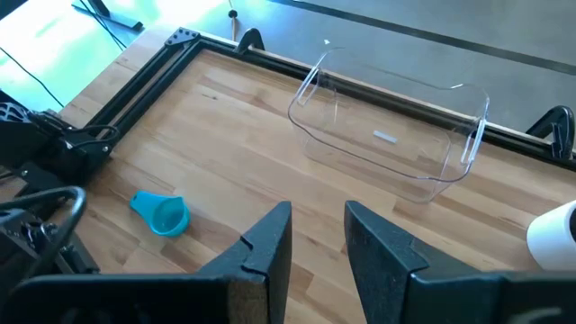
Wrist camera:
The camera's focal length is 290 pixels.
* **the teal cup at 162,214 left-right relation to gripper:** left
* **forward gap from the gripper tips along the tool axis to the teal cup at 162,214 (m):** 0.316
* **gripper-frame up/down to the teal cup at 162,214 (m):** down 0.189
